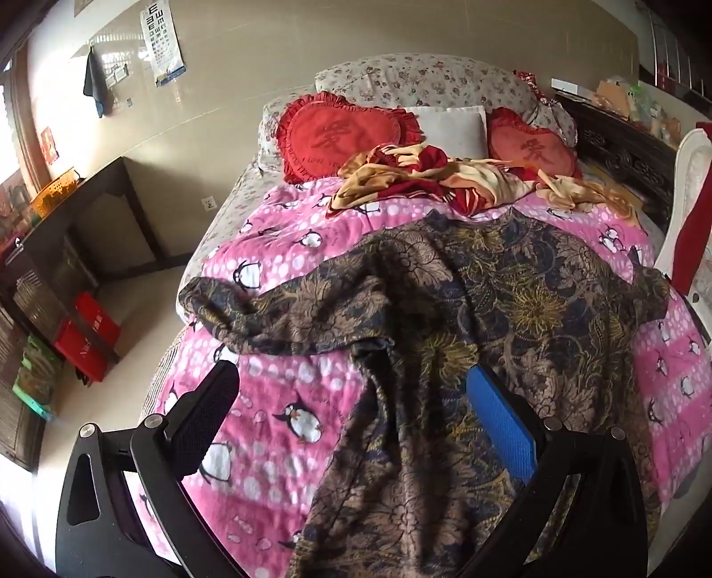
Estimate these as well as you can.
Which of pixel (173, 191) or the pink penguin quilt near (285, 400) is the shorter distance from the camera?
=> The pink penguin quilt near (285, 400) is closer to the camera.
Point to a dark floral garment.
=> (467, 320)
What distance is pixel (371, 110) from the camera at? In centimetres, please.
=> Looks like 70.4 cm.
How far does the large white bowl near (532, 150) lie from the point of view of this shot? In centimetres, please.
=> This photo doesn't show any large white bowl.
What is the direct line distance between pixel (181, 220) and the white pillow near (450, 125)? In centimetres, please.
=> Best guess: 147.0 cm.
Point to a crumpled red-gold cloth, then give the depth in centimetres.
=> (436, 178), 46.4 cm
